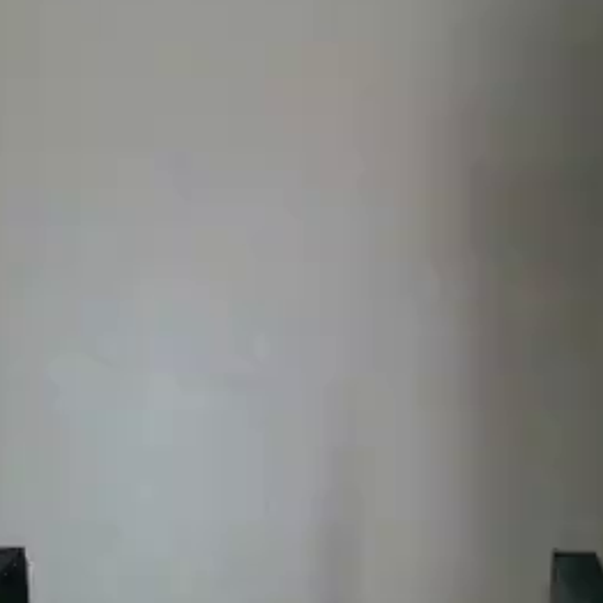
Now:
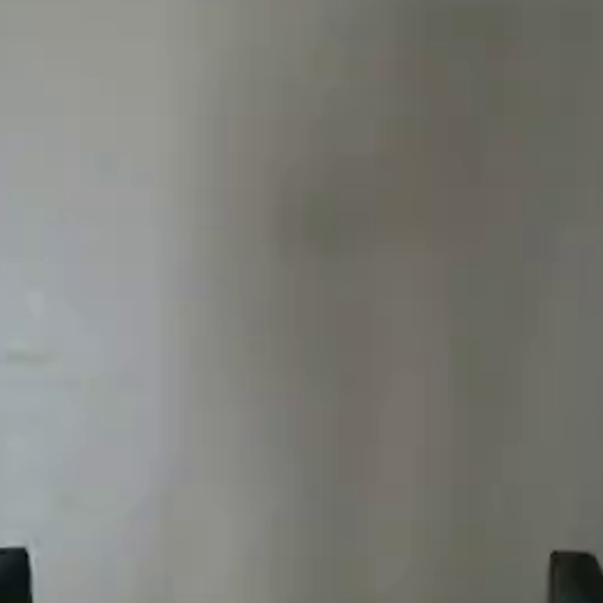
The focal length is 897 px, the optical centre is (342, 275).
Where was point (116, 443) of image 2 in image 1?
[323, 443]
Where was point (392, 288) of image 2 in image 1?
[529, 327]
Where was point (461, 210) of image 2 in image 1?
[581, 267]
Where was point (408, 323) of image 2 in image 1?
[542, 354]
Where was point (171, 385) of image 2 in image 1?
[363, 400]
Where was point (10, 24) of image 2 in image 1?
[250, 142]
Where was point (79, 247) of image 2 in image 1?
[297, 298]
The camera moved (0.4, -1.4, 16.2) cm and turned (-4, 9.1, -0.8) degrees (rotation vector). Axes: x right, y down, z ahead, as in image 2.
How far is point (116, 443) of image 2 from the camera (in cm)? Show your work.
Same point in image 1: (323, 443)
Lens distortion: small
Corrected for the turn = (323, 443) rotated by (4, -9.1, 0.8) degrees = (178, 380)
Parallax in y = 380 - 443 = -63 px
Pixels from centre = 380 - 275 = 105 px
Depth = (focal length * move down - pixels from centre * move ahead) / parallax = (897 * (-1.4) - 105 * 16.2) / (-63) = (-1255.8 - 1701) / (-63) = -2956.8 / (-63) = 46.9 cm
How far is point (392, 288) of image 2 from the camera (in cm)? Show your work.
Same point in image 1: (529, 327)
Lens distortion: small
Corrected for the turn = (529, 327) rotated by (4, -9.1, 0.8) degrees = (383, 265)
Parallax in y = 265 - 288 = -23 px
Pixels from centre = 265 - 275 = -10 px
Depth = (focal length * move down - pixels from centre * move ahead) / parallax = (897 * (-1.4) - (-10) * 16.2) / (-23) = (-1255.8 - (-162)) / (-23) = -1093.8 / (-23) = 47.6 cm
